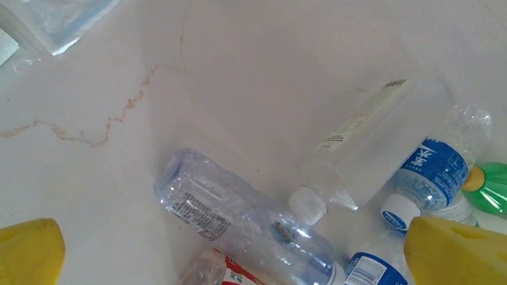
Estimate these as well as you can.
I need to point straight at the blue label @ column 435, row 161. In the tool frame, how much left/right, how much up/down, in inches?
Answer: Right 7.9 in, down 4.7 in
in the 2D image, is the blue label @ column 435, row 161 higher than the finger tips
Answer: Yep
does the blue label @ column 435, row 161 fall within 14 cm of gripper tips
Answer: Nope
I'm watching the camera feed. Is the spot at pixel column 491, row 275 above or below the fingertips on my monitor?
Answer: Below
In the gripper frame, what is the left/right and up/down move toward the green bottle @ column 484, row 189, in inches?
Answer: Right 11.1 in, down 6.8 in
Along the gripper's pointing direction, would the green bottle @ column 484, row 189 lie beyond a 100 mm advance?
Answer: Yep
